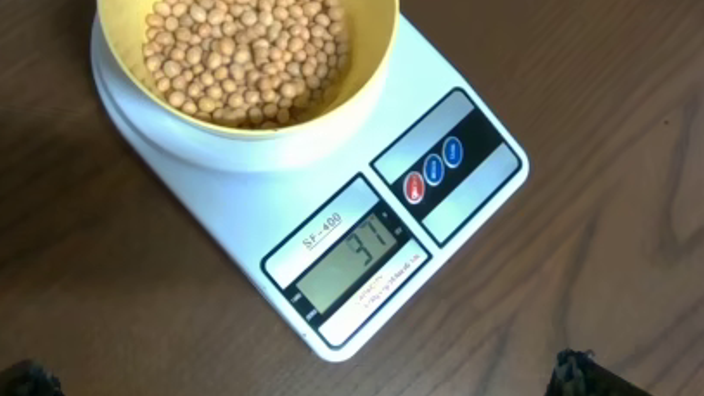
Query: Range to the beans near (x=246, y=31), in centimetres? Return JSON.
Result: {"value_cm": 25.1}
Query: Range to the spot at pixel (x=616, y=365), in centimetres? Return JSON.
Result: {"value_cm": 30.4}
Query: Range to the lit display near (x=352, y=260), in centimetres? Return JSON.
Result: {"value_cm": 26.8}
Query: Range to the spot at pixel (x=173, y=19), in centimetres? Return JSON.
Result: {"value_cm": 24.7}
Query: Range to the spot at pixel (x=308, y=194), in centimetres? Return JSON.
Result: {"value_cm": 26.7}
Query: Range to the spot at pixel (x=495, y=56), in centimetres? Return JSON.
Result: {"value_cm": 33.4}
